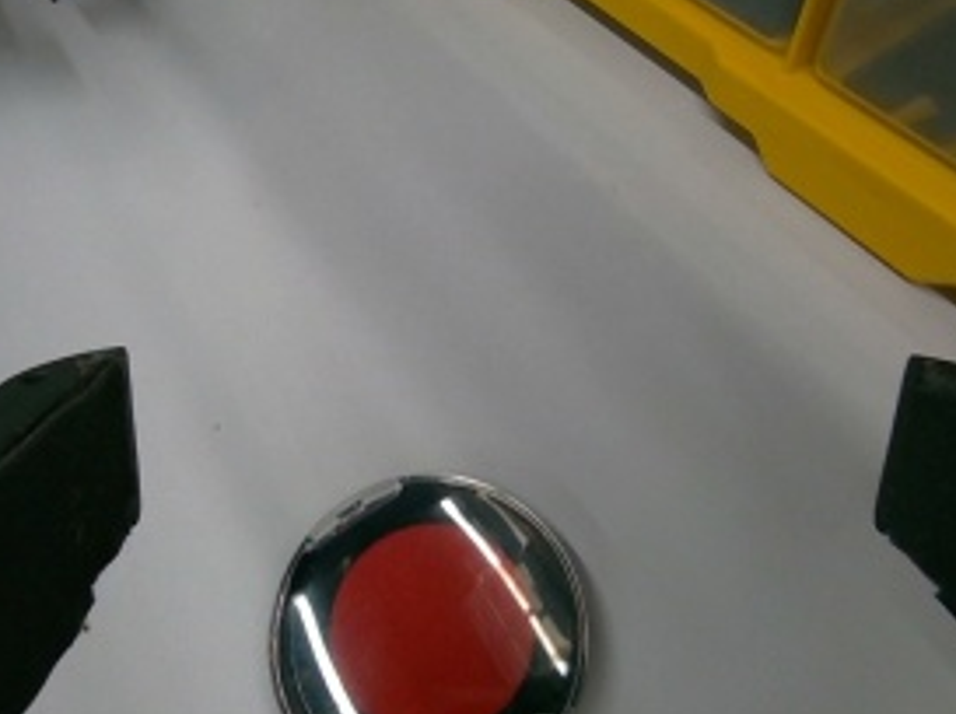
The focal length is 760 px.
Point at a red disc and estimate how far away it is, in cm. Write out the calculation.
Pixel: (432, 631)
Endpoints: (330, 630), (530, 630)
Size in the image = 530 - 330 = 200 px
Actual size ≈ 3.9 cm
Distance from the camera = focal length * actual size / size in the image = 760 * 3.9 / 200 = 14.8 cm
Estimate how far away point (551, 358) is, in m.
0.189
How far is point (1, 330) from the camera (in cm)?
21.2
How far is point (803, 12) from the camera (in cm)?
19.1
